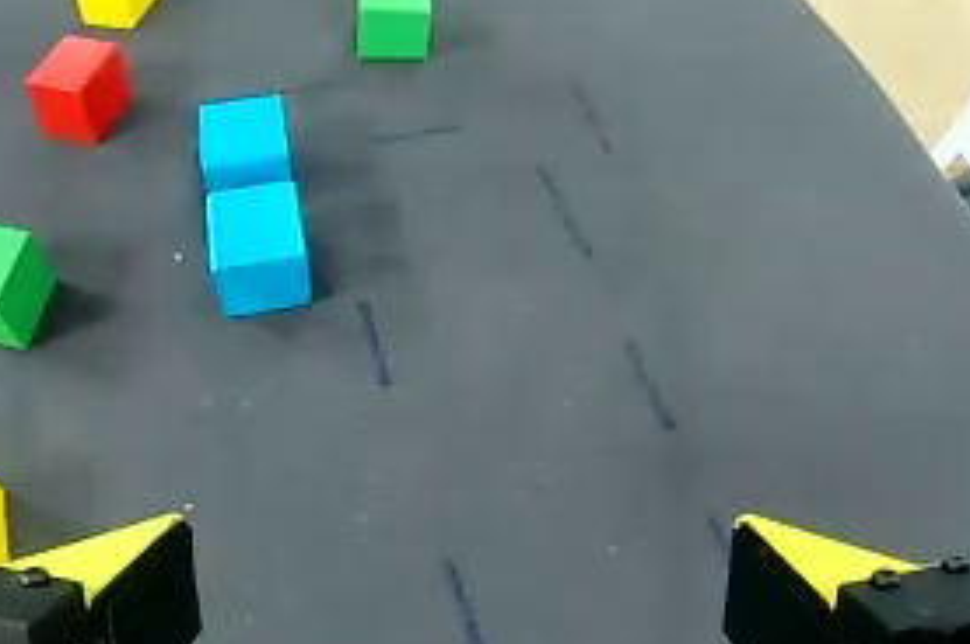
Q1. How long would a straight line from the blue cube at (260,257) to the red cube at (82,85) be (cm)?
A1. ~11.4 cm

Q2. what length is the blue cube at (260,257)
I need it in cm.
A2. ~4.2 cm

